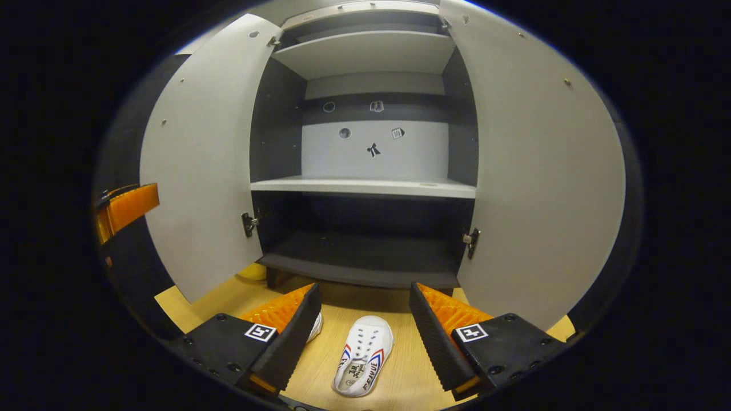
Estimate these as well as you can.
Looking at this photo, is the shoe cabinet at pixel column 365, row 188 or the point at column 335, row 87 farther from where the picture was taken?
The point at column 335, row 87 sits farther back.
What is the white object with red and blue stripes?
It is a shoe.
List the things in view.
An open cabinet, white shoes, a wooden floor, stickers and black and orange gripper jaws.
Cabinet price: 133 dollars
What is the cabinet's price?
The cabinet's price is 133 dollars.
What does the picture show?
A two-jawed gripper is in front of an open cabinet with white doors and dark shelves, with white shoes on the wooden floor below.
